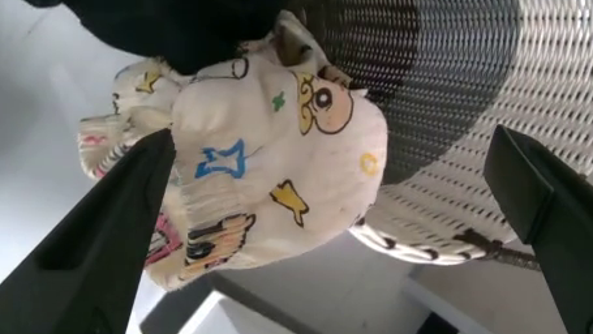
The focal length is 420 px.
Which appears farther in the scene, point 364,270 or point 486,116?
point 364,270

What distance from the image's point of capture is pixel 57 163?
592 mm

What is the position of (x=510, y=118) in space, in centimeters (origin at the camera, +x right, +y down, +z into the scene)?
(26.4, -6.1, 51.5)

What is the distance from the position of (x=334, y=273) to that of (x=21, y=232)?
0.634 meters

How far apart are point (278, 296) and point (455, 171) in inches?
21.64

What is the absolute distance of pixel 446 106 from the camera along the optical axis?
58.3 centimetres

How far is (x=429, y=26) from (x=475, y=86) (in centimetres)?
12.7

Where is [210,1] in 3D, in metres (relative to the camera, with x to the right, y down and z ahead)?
(-0.035, -0.068, 0.170)

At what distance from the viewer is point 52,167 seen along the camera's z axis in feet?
1.939

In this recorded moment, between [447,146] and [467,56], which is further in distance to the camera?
[467,56]

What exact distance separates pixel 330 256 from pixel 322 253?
29 millimetres

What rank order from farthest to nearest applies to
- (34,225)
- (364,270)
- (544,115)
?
(364,270), (34,225), (544,115)

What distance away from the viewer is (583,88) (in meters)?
0.499

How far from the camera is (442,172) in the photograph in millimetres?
471

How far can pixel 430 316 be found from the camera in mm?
1253

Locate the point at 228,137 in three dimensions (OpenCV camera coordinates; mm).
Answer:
(-33, -14, 204)

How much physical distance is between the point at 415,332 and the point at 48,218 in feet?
3.394

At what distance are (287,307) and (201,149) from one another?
0.780 metres

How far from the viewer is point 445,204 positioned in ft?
1.357

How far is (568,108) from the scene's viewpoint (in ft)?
1.608

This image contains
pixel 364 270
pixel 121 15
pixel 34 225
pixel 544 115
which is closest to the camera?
pixel 121 15

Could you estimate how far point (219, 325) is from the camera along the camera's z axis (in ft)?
2.133
